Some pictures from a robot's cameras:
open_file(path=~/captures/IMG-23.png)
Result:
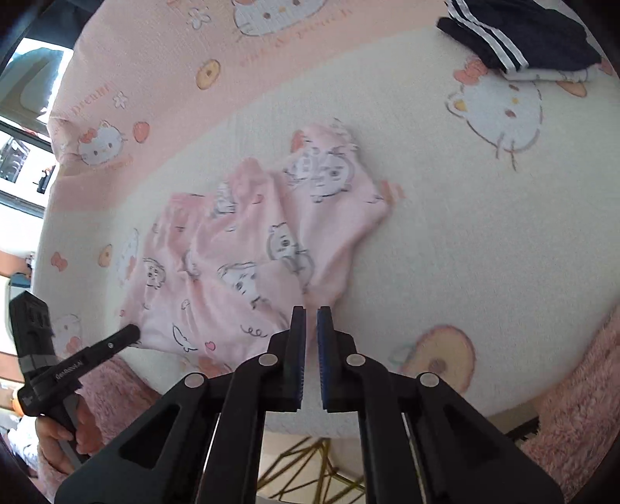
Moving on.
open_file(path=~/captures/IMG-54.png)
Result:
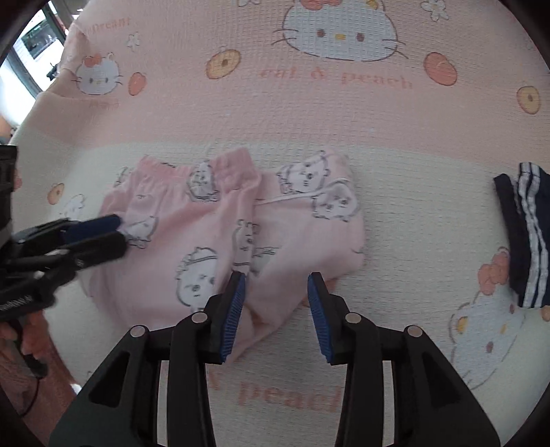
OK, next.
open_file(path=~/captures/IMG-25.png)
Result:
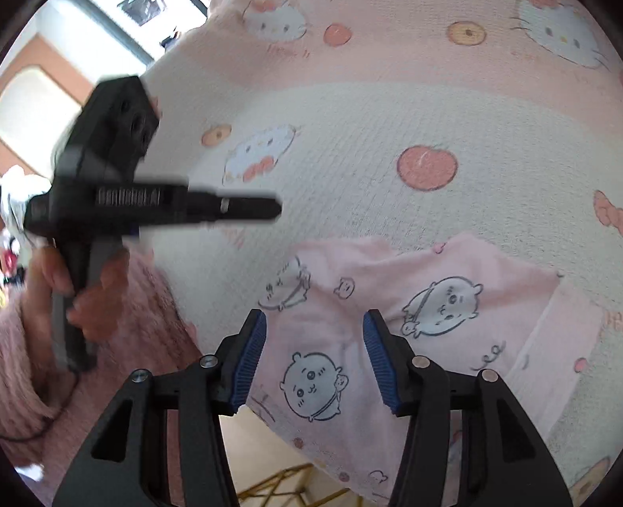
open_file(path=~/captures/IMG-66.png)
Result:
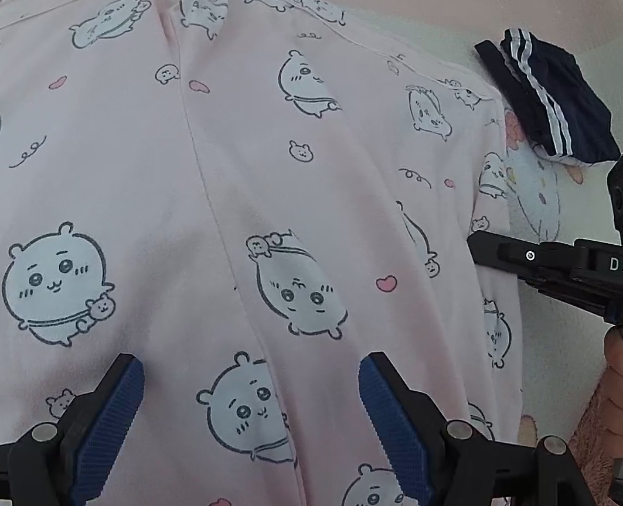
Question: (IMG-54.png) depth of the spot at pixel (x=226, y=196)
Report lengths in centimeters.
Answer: 13.4 centimeters.

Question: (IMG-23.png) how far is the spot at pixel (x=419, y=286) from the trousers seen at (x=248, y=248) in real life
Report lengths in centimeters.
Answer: Somewhere around 10.8 centimeters.

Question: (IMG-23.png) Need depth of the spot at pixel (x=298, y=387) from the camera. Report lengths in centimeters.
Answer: About 6.9 centimeters from the camera.

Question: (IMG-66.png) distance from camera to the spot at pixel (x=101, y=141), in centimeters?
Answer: The depth is 12.5 centimeters.

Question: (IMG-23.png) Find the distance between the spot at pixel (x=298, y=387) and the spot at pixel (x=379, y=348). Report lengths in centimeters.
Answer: 6.3 centimeters or so.

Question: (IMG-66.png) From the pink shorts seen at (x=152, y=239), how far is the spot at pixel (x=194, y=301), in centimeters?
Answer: approx 2.8 centimeters

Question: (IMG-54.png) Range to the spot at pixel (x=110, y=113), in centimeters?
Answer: Somewhere near 30.3 centimeters.

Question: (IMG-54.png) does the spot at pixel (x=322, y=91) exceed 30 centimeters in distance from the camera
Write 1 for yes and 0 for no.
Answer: 0

